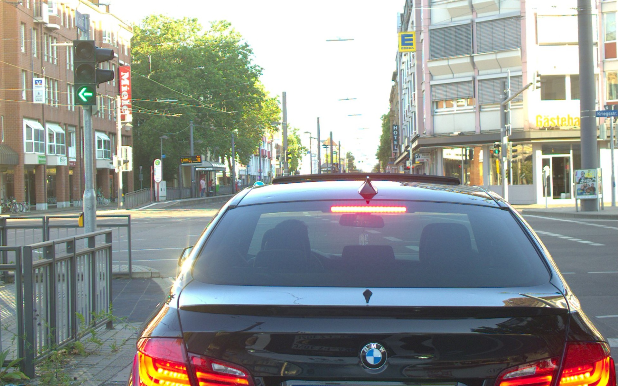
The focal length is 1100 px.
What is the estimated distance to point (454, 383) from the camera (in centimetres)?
329

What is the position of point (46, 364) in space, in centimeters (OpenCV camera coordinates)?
(-185, 124, 782)

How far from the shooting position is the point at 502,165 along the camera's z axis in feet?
194

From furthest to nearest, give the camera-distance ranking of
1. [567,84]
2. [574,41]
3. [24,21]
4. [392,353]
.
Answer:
1. [24,21]
2. [567,84]
3. [574,41]
4. [392,353]

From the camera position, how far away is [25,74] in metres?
75.4

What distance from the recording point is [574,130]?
5531cm

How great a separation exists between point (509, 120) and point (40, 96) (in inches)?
1400

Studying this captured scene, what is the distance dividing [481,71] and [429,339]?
5650 centimetres

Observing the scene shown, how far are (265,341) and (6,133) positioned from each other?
70.0 meters

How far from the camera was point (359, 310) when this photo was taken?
359 cm

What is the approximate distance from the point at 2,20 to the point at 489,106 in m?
32.1

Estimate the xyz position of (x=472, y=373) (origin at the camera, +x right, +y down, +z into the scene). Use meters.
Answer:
(0.50, 0.55, 3.32)

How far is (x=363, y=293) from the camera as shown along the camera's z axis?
3.82 metres

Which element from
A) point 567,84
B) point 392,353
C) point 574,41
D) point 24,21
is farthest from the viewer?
point 24,21

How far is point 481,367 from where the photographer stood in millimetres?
3285

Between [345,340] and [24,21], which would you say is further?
[24,21]

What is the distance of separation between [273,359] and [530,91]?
1883 inches

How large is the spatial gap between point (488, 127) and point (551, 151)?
12.2ft

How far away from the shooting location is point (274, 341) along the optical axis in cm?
339

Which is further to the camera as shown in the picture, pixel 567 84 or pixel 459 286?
pixel 567 84

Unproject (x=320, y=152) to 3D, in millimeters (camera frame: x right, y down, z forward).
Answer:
(929, -2484, 76286)

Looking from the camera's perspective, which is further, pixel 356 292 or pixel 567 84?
pixel 567 84

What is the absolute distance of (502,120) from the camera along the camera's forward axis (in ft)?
190
